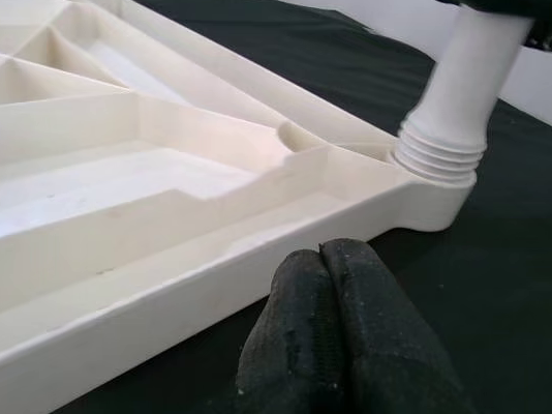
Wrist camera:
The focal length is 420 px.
The distance from the surface at (471,72) to the surface at (72,385) is 23.3 cm.
The distance from the camera to the surface at (72,385) is 14.0 cm.
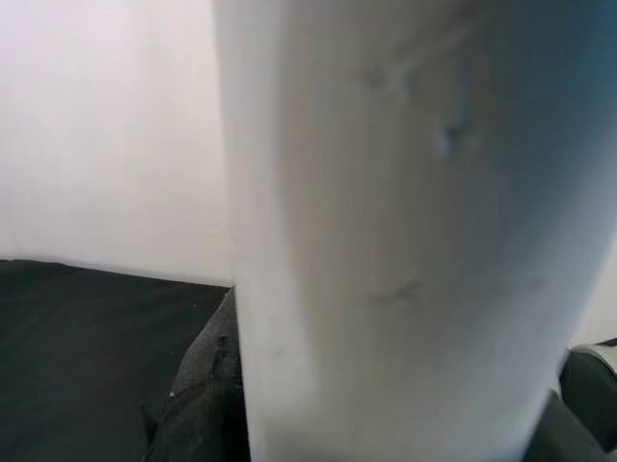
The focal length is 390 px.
The distance from the surface at (273,230) to the surface at (223,371) is 2.6 cm.
The distance from the camera to the surface at (389,113) is 4.6 cm.
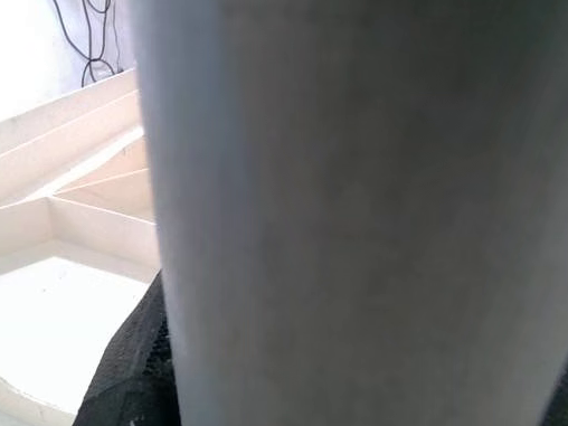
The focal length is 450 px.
The distance from the surface at (154,316) to the surface at (75,340) is 18.7 cm.
The distance from the camera to the surface at (16,398) is 19.2 cm.
